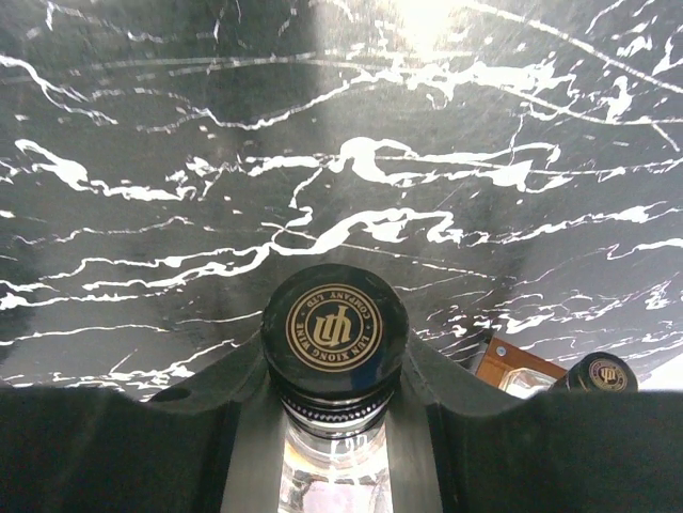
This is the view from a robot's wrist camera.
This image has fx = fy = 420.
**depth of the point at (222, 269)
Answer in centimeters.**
19.4 cm

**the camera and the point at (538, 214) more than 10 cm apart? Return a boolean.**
true

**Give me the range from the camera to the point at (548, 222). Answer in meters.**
0.229 m

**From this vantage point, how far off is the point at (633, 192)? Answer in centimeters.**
22.6 cm

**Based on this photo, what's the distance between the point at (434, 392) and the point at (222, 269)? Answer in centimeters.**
14.0 cm

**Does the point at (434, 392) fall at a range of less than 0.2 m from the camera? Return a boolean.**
true

